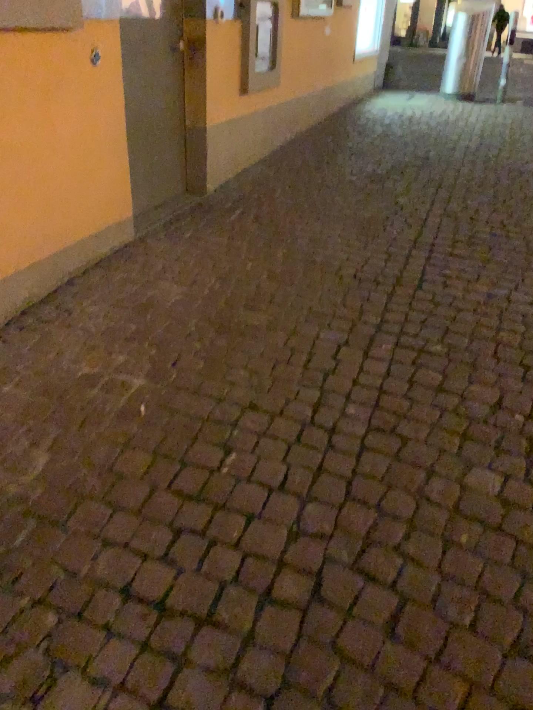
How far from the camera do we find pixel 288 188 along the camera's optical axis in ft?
14.3

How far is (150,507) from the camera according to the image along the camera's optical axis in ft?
5.43

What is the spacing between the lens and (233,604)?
1.41 meters

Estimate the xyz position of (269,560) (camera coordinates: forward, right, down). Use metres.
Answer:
(1.52, 0.01, 0.55)

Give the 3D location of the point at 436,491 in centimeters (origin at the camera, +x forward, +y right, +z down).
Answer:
(174, 50, 42)

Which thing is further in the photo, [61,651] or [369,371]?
[369,371]

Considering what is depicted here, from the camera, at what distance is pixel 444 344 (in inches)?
97.6

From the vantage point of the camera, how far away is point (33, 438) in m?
1.88

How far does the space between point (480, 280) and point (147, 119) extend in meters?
2.08

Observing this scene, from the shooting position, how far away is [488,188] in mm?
4645

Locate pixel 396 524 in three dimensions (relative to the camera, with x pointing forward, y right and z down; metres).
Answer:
(1.63, 0.36, 0.49)

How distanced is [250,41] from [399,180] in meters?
1.57

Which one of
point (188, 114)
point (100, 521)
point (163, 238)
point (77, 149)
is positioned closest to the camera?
point (100, 521)

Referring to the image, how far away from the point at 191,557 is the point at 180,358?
0.94m

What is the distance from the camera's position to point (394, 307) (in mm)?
2766

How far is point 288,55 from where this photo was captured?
4754 mm

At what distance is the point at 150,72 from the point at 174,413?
2.23 meters

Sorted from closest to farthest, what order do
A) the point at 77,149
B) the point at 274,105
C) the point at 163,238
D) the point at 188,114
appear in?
1. the point at 77,149
2. the point at 163,238
3. the point at 188,114
4. the point at 274,105

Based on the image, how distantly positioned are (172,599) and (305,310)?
1.55 m

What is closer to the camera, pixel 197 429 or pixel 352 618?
pixel 352 618

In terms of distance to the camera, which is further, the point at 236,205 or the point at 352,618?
the point at 236,205

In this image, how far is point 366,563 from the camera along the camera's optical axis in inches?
59.9

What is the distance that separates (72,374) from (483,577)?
4.95 ft
